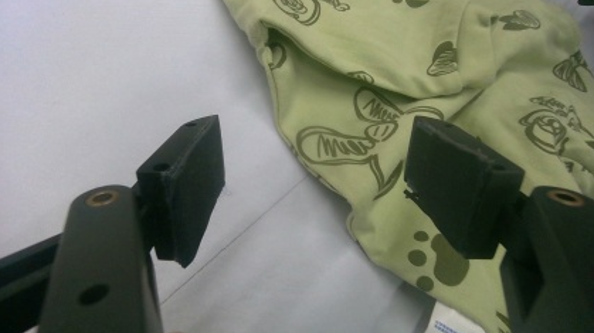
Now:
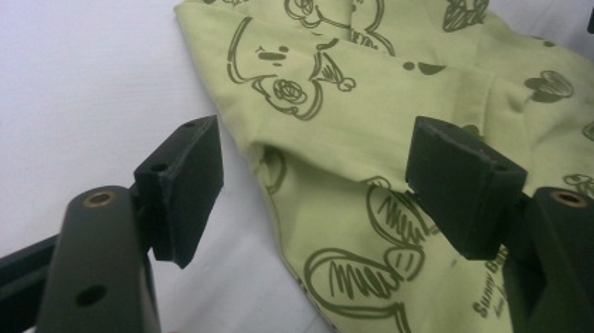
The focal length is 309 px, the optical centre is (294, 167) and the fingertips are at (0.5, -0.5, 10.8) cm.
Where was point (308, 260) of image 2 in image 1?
[299, 131]
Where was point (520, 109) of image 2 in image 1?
[488, 24]
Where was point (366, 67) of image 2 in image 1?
out of view
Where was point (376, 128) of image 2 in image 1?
[365, 38]
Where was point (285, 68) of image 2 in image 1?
out of view
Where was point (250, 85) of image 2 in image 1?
out of view
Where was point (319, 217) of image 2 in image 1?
[312, 105]
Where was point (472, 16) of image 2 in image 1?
out of view
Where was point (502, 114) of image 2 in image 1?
[472, 28]
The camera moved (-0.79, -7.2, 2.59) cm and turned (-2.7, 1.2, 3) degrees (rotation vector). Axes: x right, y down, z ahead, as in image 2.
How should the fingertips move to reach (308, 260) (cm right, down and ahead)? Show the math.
Match in image 1: (299, 131)
Lens distortion: small
Without the rotation = (299, 131) rotated by (2.7, -1.2, -3) degrees = (290, 116)
Parallax in y = 116 − 260 = -144 px
Pixels from centre = 116 − 167 = -51 px
Depth = (focal length × move down − pixels from centre × move ahead) ÷ parallax = (309 × (-7.2) − (-51) × 2.59) ÷ (-144) = (-2224.8 − (-132.09)) ÷ (-144) = -2092.71 ÷ (-144) = 14.5 cm
Right of the camera = (x − centre x) × depth ÷ focal length = (308 − 294) × 14.5 ÷ 309 = 0.7 cm
Down from the camera = (y − centre y) × depth ÷ focal length = (260 − 167) × 14.5 ÷ 309 = 4.4 cm
From the fingertips = (right, down, depth) − fingertips = (0.7, 4.4, 14.5) − (0.5, -0.5, 10.8) = (0.2, 4.9, 3.7) cm
Would the fingertips close on that exact spot? no
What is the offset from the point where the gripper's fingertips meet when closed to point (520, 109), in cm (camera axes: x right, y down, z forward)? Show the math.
Match in image 1: (488, 24)
Lens distortion: small
Without the rotation = (488, 24) rotated by (2.7, -1.2, -3) degrees = (475, -2)
Parallax in y = -2 − 109 = -111 px
Pixels from centre = -2 − 167 = -169 px
Depth = (focal length × move down − pixels from centre × move ahead) ÷ parallax = (309 × (-7.2) − (-169) × 2.59) ÷ (-111) = (-2224.8 − (-437.71)) ÷ (-111) = -1787.09 ÷ (-111) = 16.1 cm
Right of the camera ≈ 12.0 cm
Down from the camera ≈ -3.0 cm
From the fingertips = (right, down, depth) − fingertips = (12.0, -3.0, 16.1) − (0.5, -0.5, 10.8) = (11.5, -2.5, 5.3) cm
Would the fingertips close on that exact spot? no
